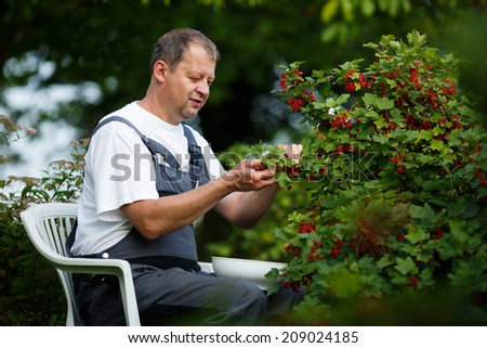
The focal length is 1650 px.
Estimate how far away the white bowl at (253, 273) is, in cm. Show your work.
Edges: (211, 258), (286, 265)
Real size ≈ 25.2 cm
Size in the image = sqrt((286 - 211)^2 + (265 - 258)^2) = 75 px
Depth = focal length * real size / size in the image = 1650 * 25.2 / 75 = 554.4 cm
